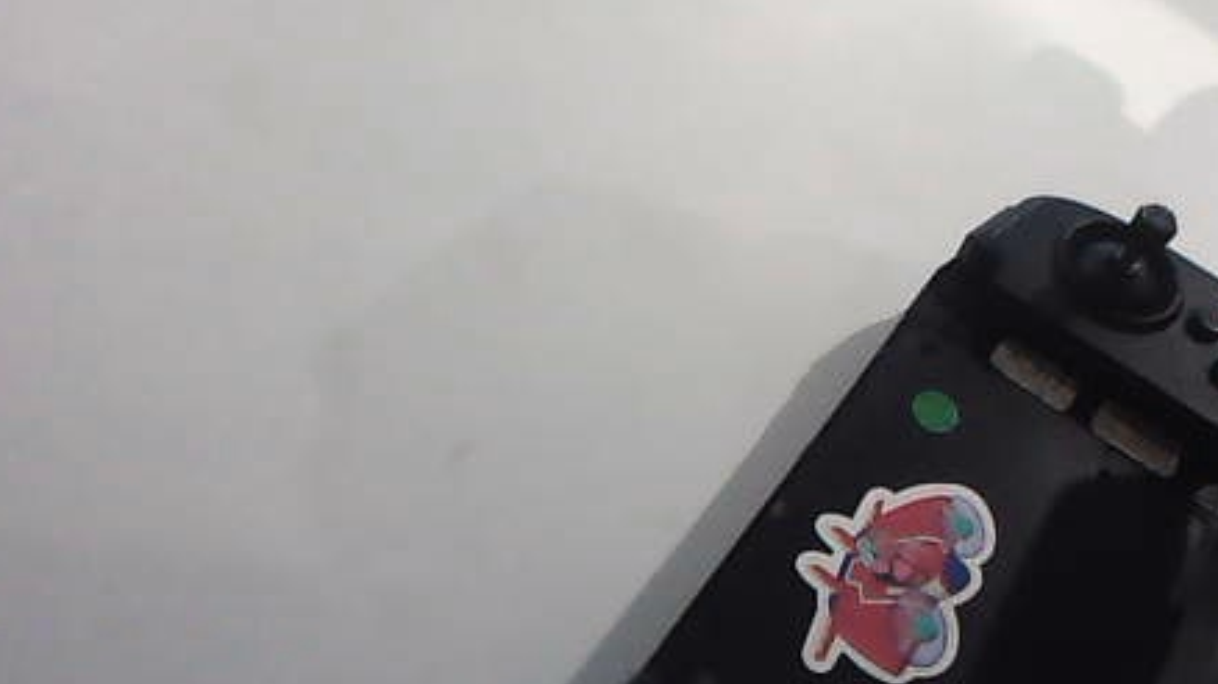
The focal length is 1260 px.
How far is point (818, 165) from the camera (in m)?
0.349
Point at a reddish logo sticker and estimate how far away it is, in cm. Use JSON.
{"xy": [896, 565], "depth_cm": 25.3}
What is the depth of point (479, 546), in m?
0.258
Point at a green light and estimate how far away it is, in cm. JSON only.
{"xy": [935, 410], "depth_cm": 27.6}
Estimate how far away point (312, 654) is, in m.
0.237
